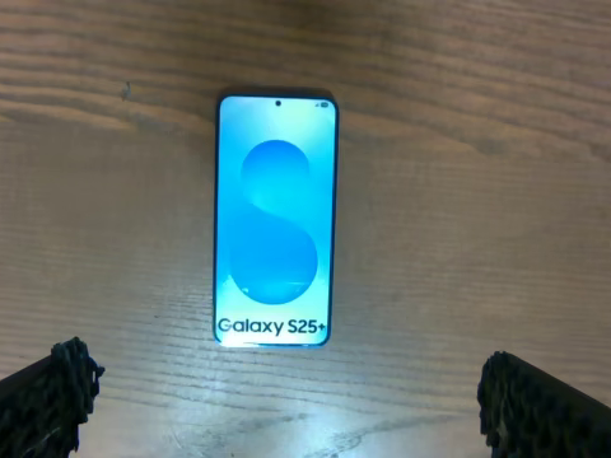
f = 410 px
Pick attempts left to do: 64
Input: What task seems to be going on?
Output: The gripper seems to be getting ready to pick up the phone.
Input: Measure the straight-line distance from pixel column 365, row 272 to pixel column 232, row 19. Give it in cm. Digits only.
Output: 18.1
Input: Tell me the distance from the viewpoint to the phone seen at column 274, row 218. Give it in cm. Digits only.
Output: 25.6
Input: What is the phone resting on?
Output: A brown wooden surface
Input: Say the depth of pixel column 111, row 234. Give it in cm. Digits only.
Output: 25.5
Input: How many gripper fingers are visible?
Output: Two
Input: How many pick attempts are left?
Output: There are 64 pick attempts left.
